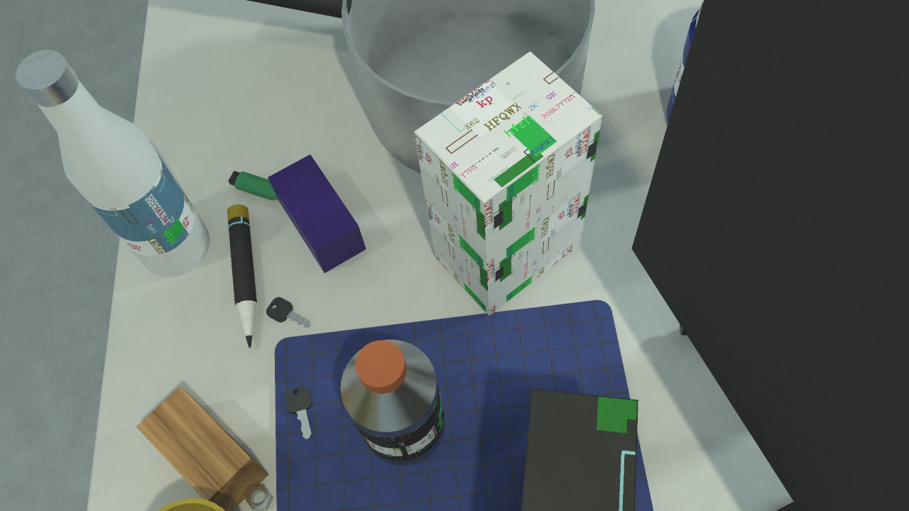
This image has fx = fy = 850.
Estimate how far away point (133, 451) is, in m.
0.639
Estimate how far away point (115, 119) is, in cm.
57.0
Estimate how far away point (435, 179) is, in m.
0.562
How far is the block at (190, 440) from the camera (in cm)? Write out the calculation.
Real size ≈ 9.0 cm
Endpoints: (157, 406), (246, 496)
Size in the image = √((246 − 157)² + (496 − 406)²) = 127 px
Depth = focal length × real size / size in the image = 850 × 9.0 / 127 = 60.2 cm
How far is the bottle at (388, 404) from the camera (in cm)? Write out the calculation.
Real size ≈ 5.9 cm
Endpoints: (353, 422), (437, 381)
Size in the image = √((437 − 353)² + (422 − 381)²) = 93 px
Depth = focal length × real size / size in the image = 850 × 5.9 / 93 = 53.9 cm
